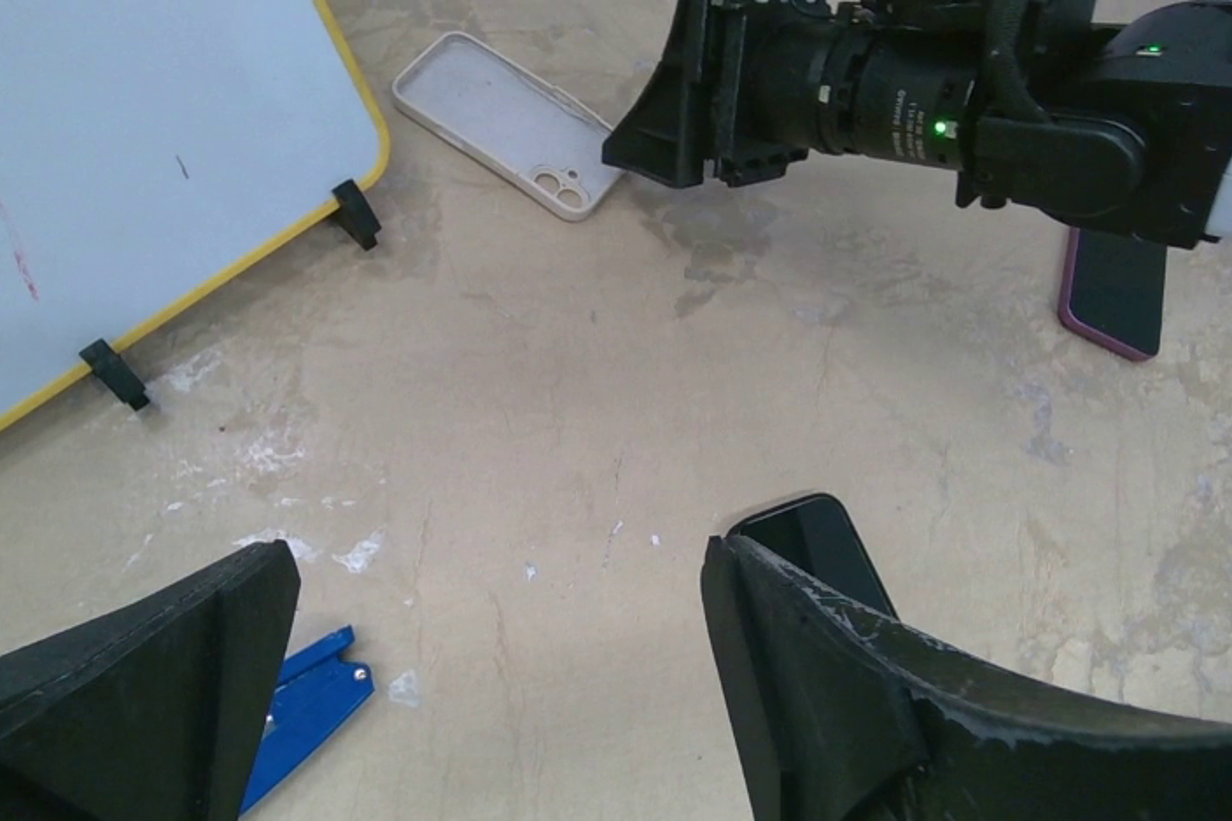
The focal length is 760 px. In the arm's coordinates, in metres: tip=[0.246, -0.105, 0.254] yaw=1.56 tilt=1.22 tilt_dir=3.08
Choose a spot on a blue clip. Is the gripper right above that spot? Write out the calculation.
Blue clip: at (326, 687)
Spot straight below the gripper: (449, 659)
Gap right in the picture ≈ -0.055 m
Gap up in the picture ≈ -0.016 m
Picture right, in the arm's axes = (cos(yaw), sin(yaw)) = (cos(1.56), sin(1.56)) = (0.011, 1.000)
Picture up, in the arm's axes = (-sin(yaw), cos(yaw)) = (-1.000, 0.011)
Move = gap right × picture right + gap up × picture up = -0.055 × (0.011, 1.000) + (-0.016) × (-1.000, 0.011) = (0.015, -0.055) m
Goal = tip + move = (0.246, -0.105) + (0.015, -0.055) = (0.261, -0.160) m
Distance to move = √(0.015² + (-0.055)²) = 0.057 m
Lined up (within 0.02 m)? 0.057 ≥ 0.02, so no
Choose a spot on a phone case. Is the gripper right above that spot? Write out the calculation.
Phone case: at (506, 118)
Spot straight below the gripper: (449, 659)
Gap right in the picture ≈ 0.019 m
Gap up in the picture ≈ 0.336 m
Picture right, in the arm's axes = (cos(yaw), sin(yaw)) = (cos(1.56), sin(1.56)) = (0.011, 1.000)
Picture up, in the arm's axes = (-sin(yaw), cos(yaw)) = (-1.000, 0.011)
Move = gap right × picture right + gap up × picture up = 0.019 × (0.011, 1.000) + 0.336 × (-1.000, 0.011) = (-0.336, 0.023) m
Goal = tip + move = (0.246, -0.105) + (-0.336, 0.023) = (-0.090, -0.082) m
Distance to move = √((-0.336)² + 0.023²) = 0.337 m
Lined up (within 0.02 m)? 0.337 ≥ 0.02, so no
